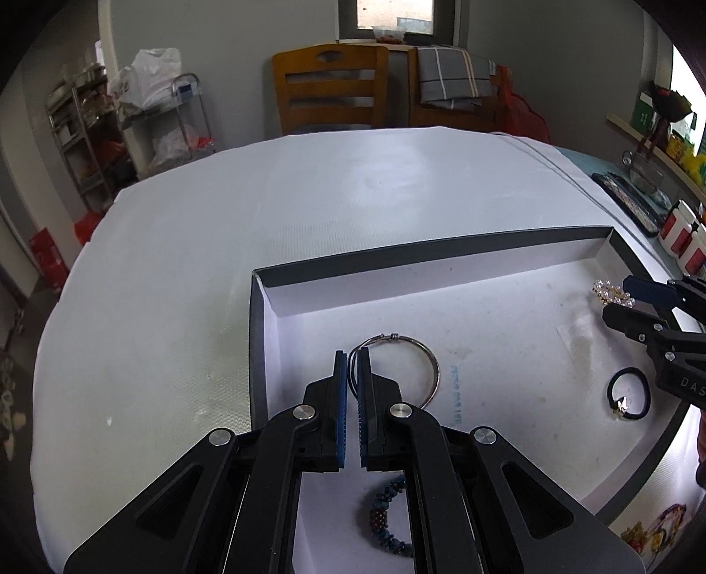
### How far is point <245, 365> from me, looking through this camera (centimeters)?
14.0

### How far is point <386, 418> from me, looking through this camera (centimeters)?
7.6

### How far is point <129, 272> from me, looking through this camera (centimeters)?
18.8

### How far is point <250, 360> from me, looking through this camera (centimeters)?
9.7

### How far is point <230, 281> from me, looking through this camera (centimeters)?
17.7

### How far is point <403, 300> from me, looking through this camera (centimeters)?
16.0

